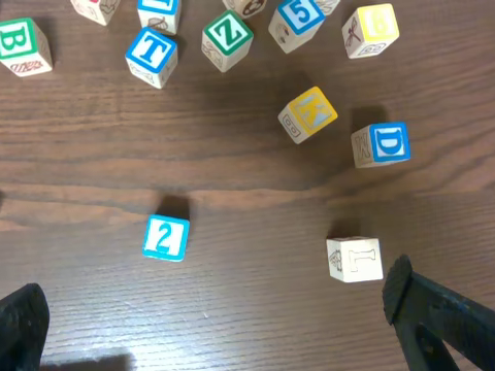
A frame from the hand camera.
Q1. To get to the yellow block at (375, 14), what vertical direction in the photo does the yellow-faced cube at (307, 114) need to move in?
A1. up

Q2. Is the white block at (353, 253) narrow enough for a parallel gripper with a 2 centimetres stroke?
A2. No

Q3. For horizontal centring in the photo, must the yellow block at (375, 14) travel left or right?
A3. left

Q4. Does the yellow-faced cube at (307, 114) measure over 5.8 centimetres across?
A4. No

